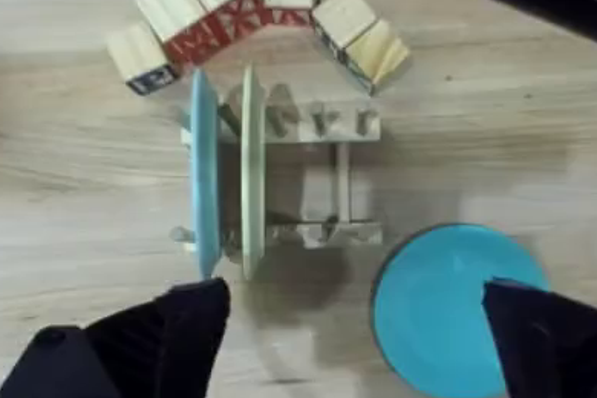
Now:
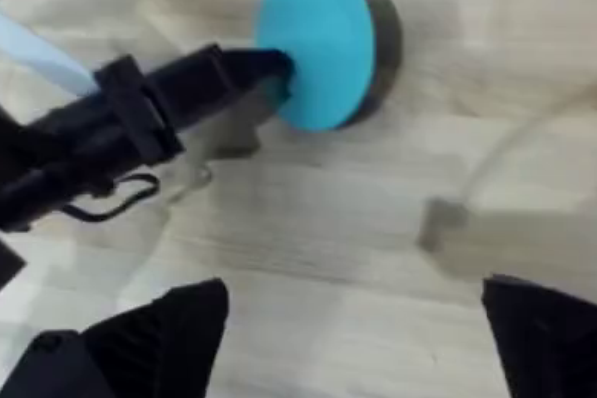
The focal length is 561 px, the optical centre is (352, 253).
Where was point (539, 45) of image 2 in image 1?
out of view
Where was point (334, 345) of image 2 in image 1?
out of view
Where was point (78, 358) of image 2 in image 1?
on the gripper
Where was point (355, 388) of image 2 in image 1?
out of view
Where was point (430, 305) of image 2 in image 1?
out of view
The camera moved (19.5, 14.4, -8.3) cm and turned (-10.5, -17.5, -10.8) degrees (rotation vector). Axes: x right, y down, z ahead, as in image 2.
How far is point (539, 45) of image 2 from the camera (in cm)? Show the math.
In image 1: out of view, so can't triangulate
Depth ≈ 37.5 cm
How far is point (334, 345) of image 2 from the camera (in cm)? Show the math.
In image 1: out of view, so can't triangulate
Depth ≈ 45.7 cm
